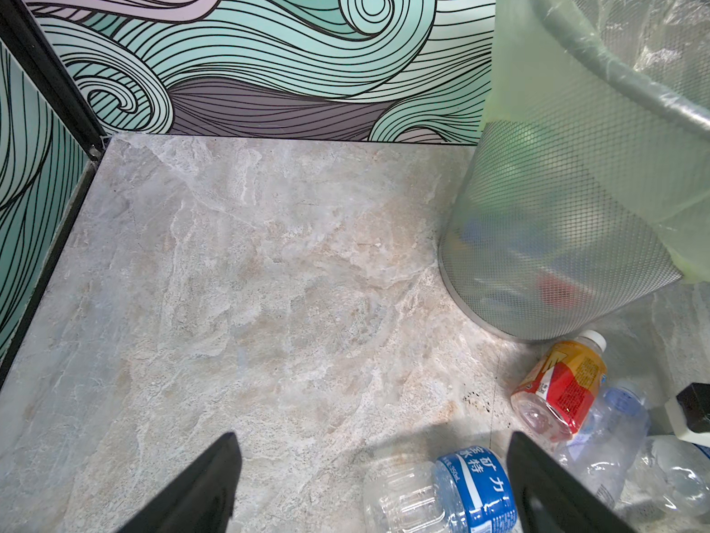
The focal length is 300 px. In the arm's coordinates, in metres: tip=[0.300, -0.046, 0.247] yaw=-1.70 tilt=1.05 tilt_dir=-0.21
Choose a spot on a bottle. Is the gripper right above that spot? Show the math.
Bottle: pixel (553, 398)
Where the gripper would land: (341, 466)
Offset right in the image ≈ 0.203 m
Offset up in the image ≈ 0.053 m
Image right, in the arm's axes = (cos(yaw), sin(yaw)) = (cos(-1.70), sin(-1.70)) = (-0.129, -0.992)
Image up, in the arm's axes = (-sin(yaw), cos(yaw)) = (0.992, -0.129)
Move = offset right × image right + offset up × image up = 0.203 × (-0.129, -0.992) + 0.053 × (0.992, -0.129) = (0.026, -0.208) m
New position = tip + move = (0.300, -0.046) + (0.026, -0.208) = (0.326, -0.254) m
Length of the move = √(0.026² + (-0.208)²) = 0.210 m
Lined up (within 0.02 m)? 0.210 ≥ 0.02, so no
